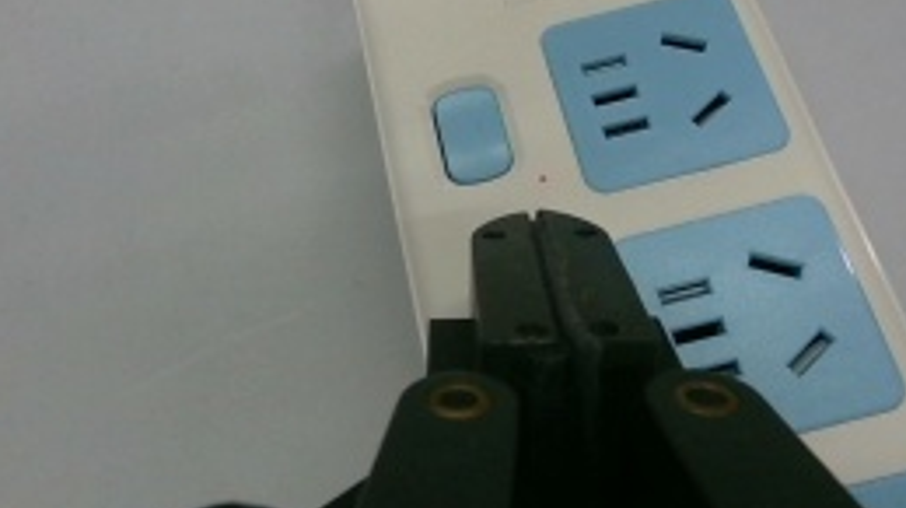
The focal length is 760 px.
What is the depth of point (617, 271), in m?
0.09
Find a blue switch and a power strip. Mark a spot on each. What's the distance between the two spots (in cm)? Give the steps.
Blue switch: at (470, 113), depth ≈ 13.0 cm
Power strip: at (589, 96), depth ≈ 12.8 cm
Offset across the image ≈ 2.0 cm
Depth offset = 13.0 - 12.8 = 0.2 cm
Straight-line distance = √(offset across the image² + depth offset²) = √(2.0² + 0.2²) = 2.0 cm
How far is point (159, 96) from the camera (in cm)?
17.4
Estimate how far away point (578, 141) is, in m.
0.12
